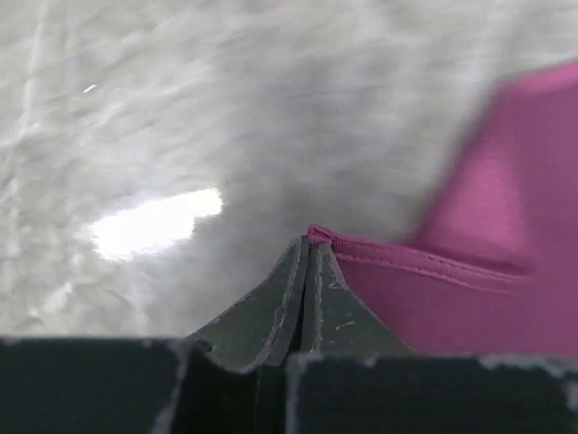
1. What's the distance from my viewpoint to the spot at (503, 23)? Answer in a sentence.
From where the picture was taken, the spot at (503, 23) is about 7.3 in away.
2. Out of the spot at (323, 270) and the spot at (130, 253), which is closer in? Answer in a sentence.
Between the spot at (323, 270) and the spot at (130, 253), the one that comes first in depth is the spot at (323, 270).
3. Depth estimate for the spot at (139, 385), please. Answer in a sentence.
By my estimate, the spot at (139, 385) is 1.3 in from the camera.
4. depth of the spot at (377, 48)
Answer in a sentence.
In camera coordinates, the spot at (377, 48) has a depth of 7.3 in.
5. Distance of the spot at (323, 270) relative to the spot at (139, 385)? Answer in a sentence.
The distance separating the spot at (139, 385) and the spot at (323, 270) is roughly 3.4 in.
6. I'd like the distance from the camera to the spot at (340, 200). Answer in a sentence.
The spot at (340, 200) has a depth from the camera of 7.4 in.
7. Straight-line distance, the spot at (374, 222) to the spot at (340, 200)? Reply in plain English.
Straight-line distance, the spot at (374, 222) to the spot at (340, 200): 0.6 in.
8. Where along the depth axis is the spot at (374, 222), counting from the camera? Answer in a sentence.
The z-distance from the camera to the spot at (374, 222) is 7.5 in.
